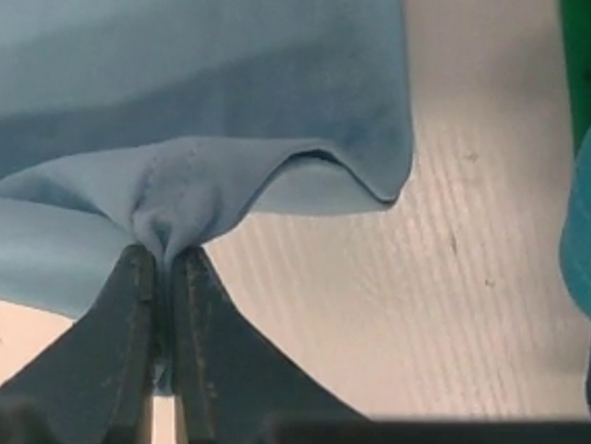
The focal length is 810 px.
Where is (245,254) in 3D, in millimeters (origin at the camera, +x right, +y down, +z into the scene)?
(-14, 9, 230)

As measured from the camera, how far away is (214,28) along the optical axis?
0.204 m

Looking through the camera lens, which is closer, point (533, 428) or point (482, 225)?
point (533, 428)

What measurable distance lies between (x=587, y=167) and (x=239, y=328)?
0.070 m

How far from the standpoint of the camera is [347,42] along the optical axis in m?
0.198

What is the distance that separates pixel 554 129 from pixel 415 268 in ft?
0.163

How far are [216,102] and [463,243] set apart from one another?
7.3 centimetres

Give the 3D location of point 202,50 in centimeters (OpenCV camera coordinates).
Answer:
(-2.4, -4.5, 20.7)

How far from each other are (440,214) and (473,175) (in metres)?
0.013

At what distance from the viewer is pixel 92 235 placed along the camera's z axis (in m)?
0.186

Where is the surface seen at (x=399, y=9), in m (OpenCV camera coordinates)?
(0.024, -0.050, 0.193)

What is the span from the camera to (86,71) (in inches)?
8.54

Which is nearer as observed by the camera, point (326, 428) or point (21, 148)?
point (326, 428)

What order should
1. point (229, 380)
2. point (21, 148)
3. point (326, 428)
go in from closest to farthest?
point (326, 428) → point (229, 380) → point (21, 148)

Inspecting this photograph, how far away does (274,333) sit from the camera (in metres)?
0.239

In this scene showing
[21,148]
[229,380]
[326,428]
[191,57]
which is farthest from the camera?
[21,148]

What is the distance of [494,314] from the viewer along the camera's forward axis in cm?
22.0

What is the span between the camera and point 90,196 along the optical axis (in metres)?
0.178

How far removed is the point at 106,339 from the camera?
0.317 feet

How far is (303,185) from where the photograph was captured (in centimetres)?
20.7

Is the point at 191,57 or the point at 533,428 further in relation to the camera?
the point at 191,57

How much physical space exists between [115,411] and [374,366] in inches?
6.55

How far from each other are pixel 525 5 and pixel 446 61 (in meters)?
0.021
